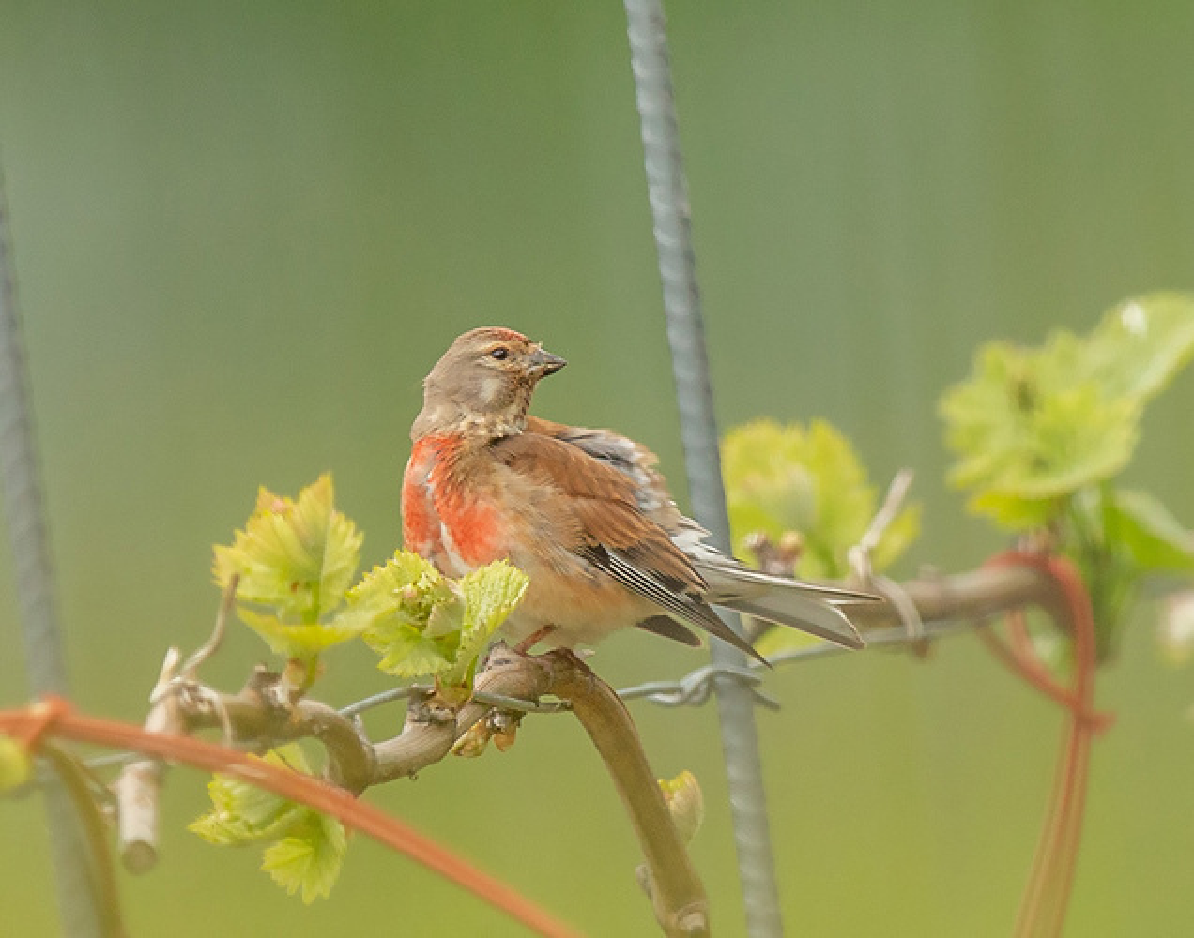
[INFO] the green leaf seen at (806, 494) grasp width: 4.2 cm
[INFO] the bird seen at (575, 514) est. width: 5.5 cm
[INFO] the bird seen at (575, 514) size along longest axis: 12.1 cm
